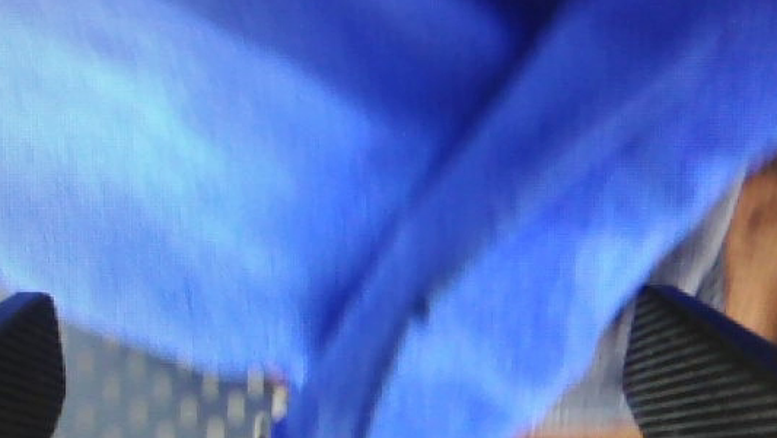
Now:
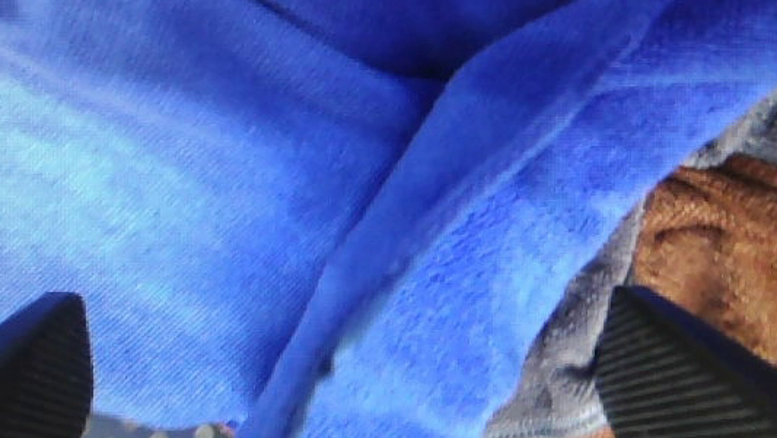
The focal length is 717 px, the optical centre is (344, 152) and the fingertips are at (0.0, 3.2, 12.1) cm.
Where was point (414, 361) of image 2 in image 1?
[489, 328]
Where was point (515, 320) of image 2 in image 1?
[597, 290]
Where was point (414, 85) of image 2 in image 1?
[511, 17]
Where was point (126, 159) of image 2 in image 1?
[202, 92]
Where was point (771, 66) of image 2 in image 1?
out of view
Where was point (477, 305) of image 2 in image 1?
[560, 275]
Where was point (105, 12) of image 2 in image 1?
out of view
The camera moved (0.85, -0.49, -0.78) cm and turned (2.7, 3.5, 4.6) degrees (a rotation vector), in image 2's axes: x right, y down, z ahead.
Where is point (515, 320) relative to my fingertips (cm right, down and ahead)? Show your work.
In image 1: (597, 290)
Lens distortion: small
Without the rotation = (597, 290) rotated by (-2.7, -3.5, -4.6) degrees = (562, 303)
Disparity in x = 562 - 515 = 47 px
Pixels from centre = 562 - 344 = 218 px
Depth = (focal length * move right - pixels from centre * move ahead) / disparity = (717 * 0.85 - 218 * (-0.78)) / 47 = (609.45 - (-170.04)) / 47 = 779.49 / 47 = 16.6 cm
Right of the camera = (x - centre x) * depth / focal length = (515 - 344) * 16.6 / 717 = 4.0 cm
Down from the camera = (y - centre y) * depth / focal length = (320 - 152) * 16.6 / 717 = 3.9 cm
From the fingertips = (right, down, depth) - fingertips = (4.0, 3.9, 16.6) - (0.0, 3.2, 12.1) = (4.0, 0.7, 4.5) cm
If I closed now, would that point be between the fingertips? no
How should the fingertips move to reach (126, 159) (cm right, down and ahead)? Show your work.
In image 1: (202, 92)
Lens distortion: small
Without the rotation = (202, 92) rotated by (-2.7, -3.5, -4.6) degrees = (153, 139)
Disparity in x = 153 - 126 = 27 px
Pixels from centre = 153 - 344 = -191 px
Depth = (focal length * move right - pixels from centre * move ahead) / disparity = (717 * 0.85 - (-191) * (-0.78)) / 27 = (609.45 - 148.98) / 27 = 460.47 / 27 = 17.1 cm
Right of the camera = (x - centre x) * depth / focal length = (126 - 344) * 17.1 / 717 = -5.2 cm
Down from the camera = (y - centre y) * depth / focal length = (159 - 152) * 17.1 / 717 = 0.2 cm
From the fingertips = (right, down, depth) - fingertips = (-5.2, 0.2, 17.1) - (0.0, 3.2, 12.1) = (-5.2, -3.0, 5.0) cm
If I closed now, would that point be between the fingertips? no
